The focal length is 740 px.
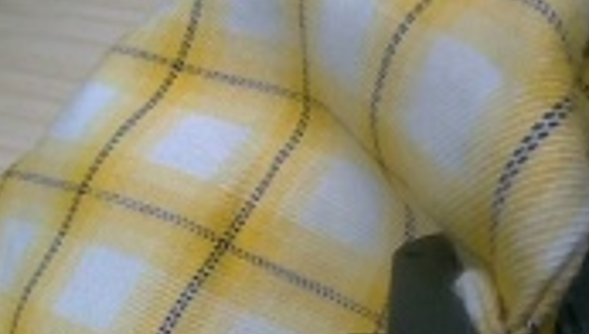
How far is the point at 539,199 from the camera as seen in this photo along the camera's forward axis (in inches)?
3.01

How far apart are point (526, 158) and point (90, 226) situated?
8.2 centimetres

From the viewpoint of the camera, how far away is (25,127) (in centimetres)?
26.5

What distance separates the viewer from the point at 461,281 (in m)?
0.084

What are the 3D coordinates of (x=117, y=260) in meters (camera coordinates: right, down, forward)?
(-0.028, 0.015, 0.125)

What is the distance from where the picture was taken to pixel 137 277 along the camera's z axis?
0.394 ft

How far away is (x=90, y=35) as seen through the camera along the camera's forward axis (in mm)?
290

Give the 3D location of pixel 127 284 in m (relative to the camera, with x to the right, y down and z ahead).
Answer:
(-0.025, 0.019, 0.120)

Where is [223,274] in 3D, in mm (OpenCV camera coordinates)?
(-10, 16, 114)

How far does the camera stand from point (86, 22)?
295 millimetres

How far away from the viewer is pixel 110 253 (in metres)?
0.126

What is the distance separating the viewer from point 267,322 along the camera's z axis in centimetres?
10.8

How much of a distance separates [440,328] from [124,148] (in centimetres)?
8.5

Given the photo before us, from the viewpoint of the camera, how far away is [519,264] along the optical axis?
7.8 cm
